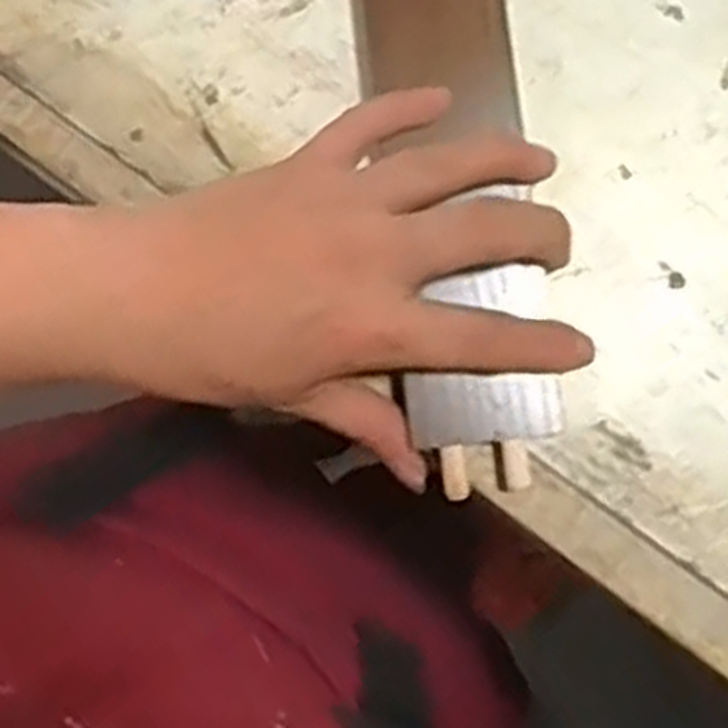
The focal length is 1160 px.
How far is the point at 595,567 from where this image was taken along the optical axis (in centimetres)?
40.1

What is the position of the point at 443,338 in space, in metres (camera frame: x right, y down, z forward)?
(0.025, -0.009, 0.361)

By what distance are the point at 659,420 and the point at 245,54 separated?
192 mm

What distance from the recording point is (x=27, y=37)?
0.405 meters

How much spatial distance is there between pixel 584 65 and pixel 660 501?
151 millimetres

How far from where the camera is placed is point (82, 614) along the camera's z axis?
0.950 feet

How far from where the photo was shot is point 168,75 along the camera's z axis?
1.324ft

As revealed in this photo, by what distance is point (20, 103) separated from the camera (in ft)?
1.343

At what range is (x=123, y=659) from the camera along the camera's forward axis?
27.9 cm

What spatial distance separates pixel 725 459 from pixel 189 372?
0.181m

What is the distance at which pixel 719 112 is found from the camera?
398 mm

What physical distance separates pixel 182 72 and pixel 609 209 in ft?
0.522

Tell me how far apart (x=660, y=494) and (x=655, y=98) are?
0.136 metres

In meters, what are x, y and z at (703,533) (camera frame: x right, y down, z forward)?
(0.113, 0.054, 0.396)

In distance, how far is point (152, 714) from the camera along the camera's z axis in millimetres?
264

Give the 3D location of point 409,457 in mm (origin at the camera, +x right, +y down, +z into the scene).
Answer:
(15, 29, 389)

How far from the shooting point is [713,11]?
39.8 centimetres
